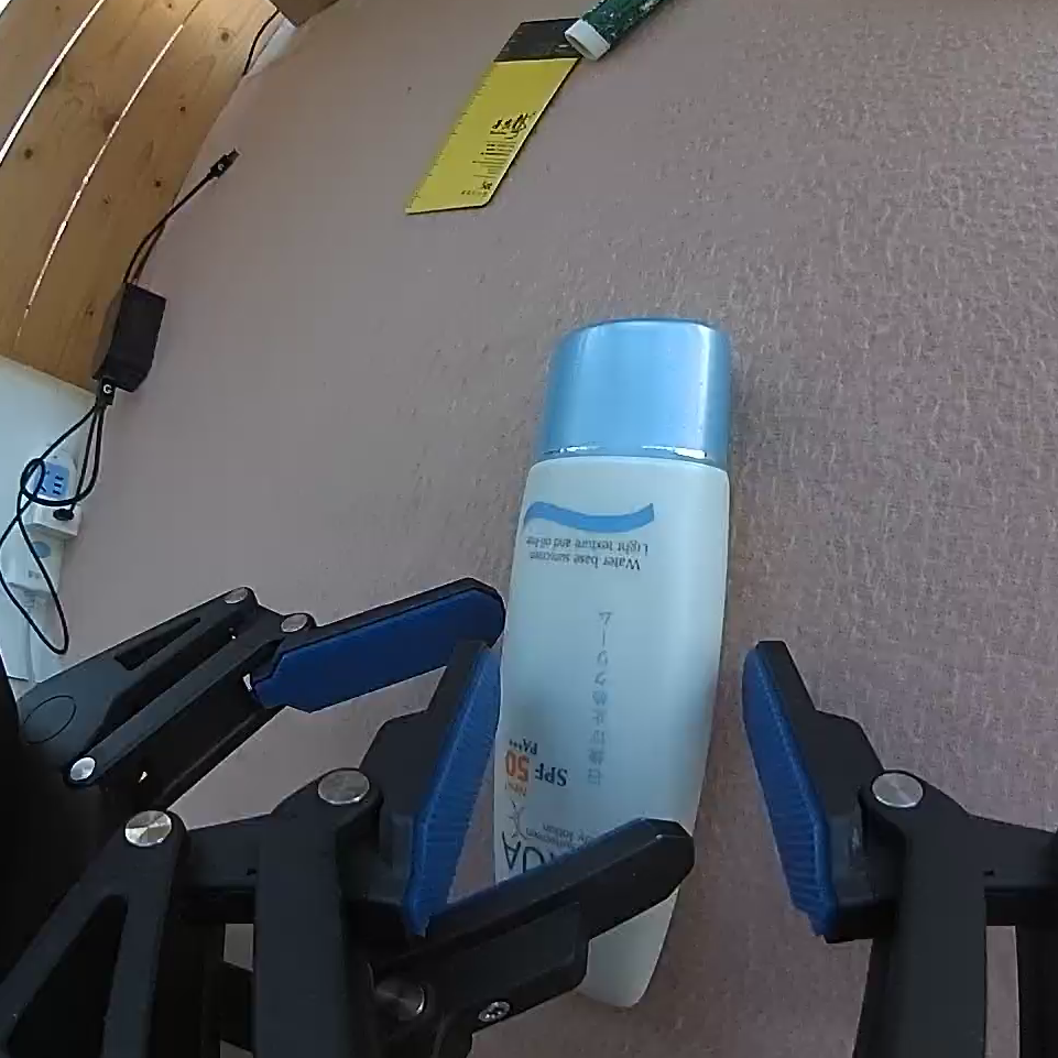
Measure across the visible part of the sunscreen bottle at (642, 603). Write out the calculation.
True size ≈ 4.1 cm
Edge pixels: (510, 592), (724, 611)
Size in pixels = sqrt((724 - 510)^2 + (611 - 592)^2) = 215 px
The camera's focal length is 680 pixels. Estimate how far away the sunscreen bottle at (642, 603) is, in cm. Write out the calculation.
Distance from the camera = focal length * true size / size in pixels = 680 * 4.1 / 215 = 13.0 cm
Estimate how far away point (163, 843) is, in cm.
6.2
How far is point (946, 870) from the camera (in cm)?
6.0
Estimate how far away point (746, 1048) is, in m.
0.107
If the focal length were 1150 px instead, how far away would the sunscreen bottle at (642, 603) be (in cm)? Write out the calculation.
Distance from the camera = focal length * true size / size in pixels = 1150 * 4.1 / 215 = 21.9 cm
